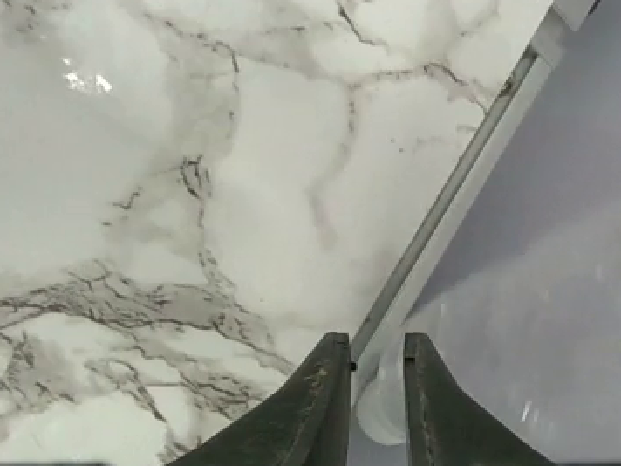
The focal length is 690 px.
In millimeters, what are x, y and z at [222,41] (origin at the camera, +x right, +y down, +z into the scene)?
(-25, -55, 203)

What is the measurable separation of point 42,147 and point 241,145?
55 mm

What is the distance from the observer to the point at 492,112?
0.835 feet

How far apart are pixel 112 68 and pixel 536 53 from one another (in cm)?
15.5

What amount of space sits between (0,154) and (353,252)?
0.372 feet

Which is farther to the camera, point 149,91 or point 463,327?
point 463,327

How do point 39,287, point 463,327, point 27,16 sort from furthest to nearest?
point 463,327 > point 39,287 > point 27,16

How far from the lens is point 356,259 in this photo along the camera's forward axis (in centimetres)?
24.6

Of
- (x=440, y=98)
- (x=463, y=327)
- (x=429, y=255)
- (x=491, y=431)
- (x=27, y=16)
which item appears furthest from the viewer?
(x=463, y=327)

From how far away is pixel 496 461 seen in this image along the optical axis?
0.077 metres

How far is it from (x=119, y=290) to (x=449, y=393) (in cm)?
13.4

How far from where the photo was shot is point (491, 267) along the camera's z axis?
0.288 m

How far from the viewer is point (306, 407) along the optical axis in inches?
3.96

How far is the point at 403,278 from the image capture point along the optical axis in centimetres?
26.0

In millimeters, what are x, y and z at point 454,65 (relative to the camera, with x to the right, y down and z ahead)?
(51, -59, 239)

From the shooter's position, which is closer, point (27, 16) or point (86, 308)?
point (27, 16)

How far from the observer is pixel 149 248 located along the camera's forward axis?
0.212 metres

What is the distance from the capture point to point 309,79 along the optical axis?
21.8cm

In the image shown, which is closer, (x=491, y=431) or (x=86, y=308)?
(x=491, y=431)

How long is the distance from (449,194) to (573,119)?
6.9 centimetres

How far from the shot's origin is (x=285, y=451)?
0.085 meters

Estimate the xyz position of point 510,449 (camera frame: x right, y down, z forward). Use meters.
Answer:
(0.024, 0.027, 0.081)

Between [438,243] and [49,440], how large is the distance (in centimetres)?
14.8
